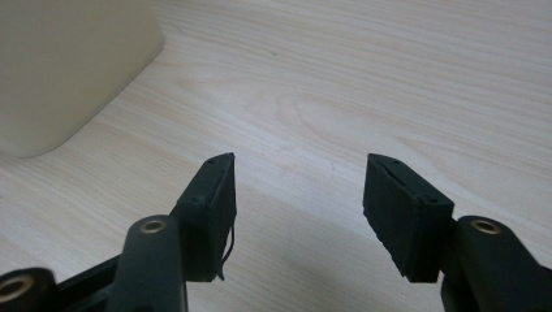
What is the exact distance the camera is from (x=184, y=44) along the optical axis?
0.760ft

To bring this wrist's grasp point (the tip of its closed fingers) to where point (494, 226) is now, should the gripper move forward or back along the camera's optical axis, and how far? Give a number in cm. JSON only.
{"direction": "back", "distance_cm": 4.6}

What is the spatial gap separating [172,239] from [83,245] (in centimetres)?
11.8

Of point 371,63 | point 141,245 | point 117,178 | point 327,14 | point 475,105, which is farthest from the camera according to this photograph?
point 327,14

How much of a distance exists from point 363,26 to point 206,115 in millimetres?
154

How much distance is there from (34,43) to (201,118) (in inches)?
3.64

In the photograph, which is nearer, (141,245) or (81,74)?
(141,245)

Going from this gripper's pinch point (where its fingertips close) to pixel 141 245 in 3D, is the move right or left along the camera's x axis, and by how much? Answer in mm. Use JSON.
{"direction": "left", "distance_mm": 38}

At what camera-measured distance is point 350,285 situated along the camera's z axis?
0.134 m

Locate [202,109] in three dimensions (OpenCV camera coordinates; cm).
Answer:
(-5.0, -3.1, 19.4)

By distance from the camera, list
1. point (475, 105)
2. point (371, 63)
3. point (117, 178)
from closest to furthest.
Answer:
1. point (117, 178)
2. point (475, 105)
3. point (371, 63)

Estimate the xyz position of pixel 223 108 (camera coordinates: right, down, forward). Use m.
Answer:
(-0.036, -0.032, 0.194)

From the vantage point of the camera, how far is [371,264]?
0.454ft

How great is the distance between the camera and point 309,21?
0.800 feet

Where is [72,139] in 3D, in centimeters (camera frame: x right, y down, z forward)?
(-13.2, -1.0, 18.3)

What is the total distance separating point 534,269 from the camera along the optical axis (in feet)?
0.177

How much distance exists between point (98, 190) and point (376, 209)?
0.154 m

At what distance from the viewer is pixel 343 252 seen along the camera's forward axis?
0.142 m

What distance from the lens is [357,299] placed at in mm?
130

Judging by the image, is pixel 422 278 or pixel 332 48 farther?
pixel 332 48

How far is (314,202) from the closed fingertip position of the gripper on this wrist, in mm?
50

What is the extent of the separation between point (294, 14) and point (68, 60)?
176mm

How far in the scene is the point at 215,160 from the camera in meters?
0.095

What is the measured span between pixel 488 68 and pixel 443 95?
0.050 meters

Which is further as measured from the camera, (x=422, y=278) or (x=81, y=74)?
(x=81, y=74)

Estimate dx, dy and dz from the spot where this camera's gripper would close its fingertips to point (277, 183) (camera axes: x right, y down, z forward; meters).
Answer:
(-0.007, 0.010, 0.050)

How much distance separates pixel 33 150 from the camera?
0.171 m
